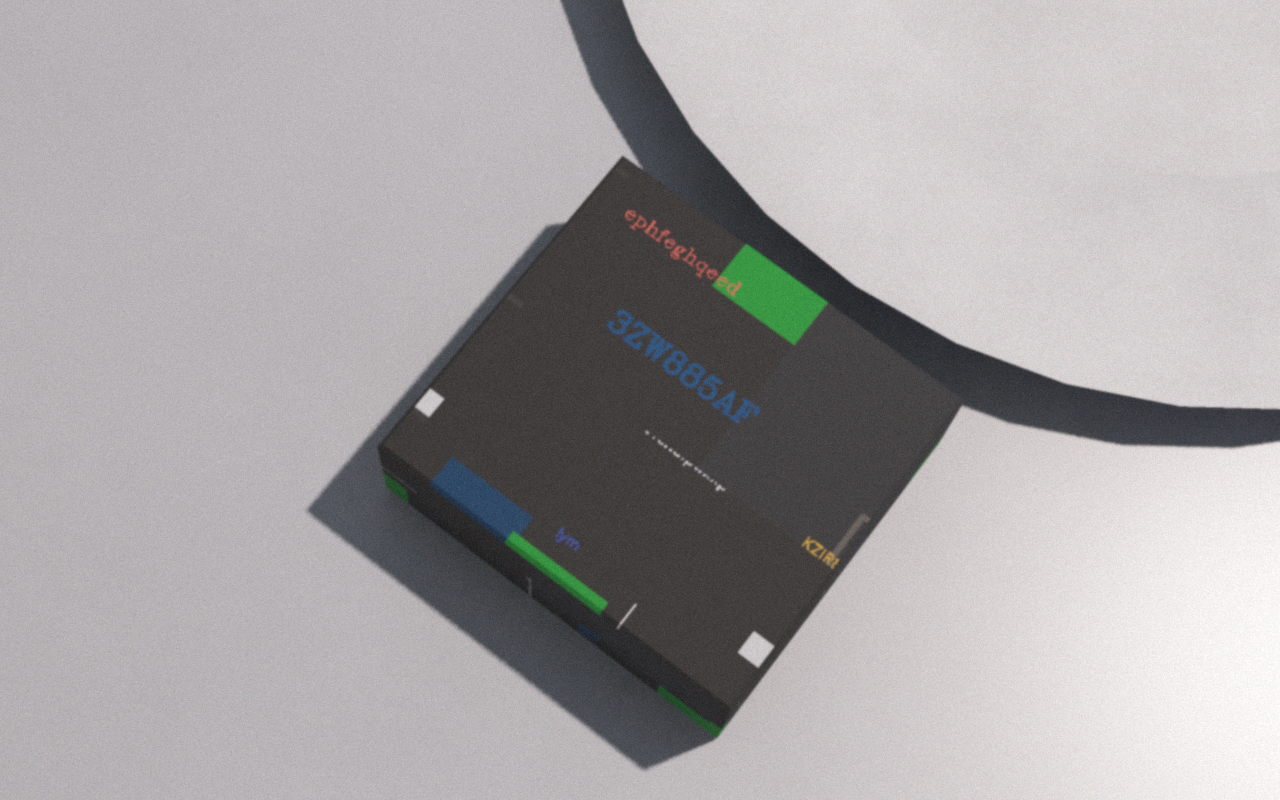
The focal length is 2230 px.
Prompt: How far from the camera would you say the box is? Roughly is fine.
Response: ~0.39 m

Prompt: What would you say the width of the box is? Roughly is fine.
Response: ~0.08 m

